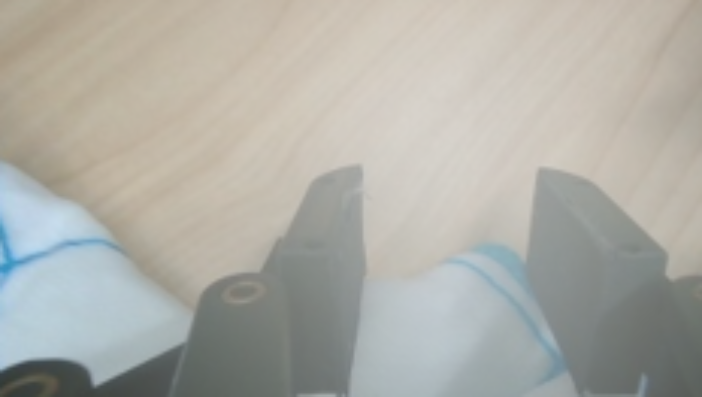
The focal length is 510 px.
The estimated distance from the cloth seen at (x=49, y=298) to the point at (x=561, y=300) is 100 mm.
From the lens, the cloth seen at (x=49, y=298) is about 110 mm away.
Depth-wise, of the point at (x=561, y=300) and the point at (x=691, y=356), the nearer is the point at (x=691, y=356).
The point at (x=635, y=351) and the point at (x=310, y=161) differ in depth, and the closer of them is the point at (x=635, y=351).
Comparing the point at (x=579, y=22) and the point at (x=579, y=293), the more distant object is the point at (x=579, y=22).
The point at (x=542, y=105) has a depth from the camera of 127 mm.
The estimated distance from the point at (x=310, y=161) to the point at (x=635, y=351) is 85 mm.
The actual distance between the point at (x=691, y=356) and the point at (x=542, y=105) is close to 84 mm.
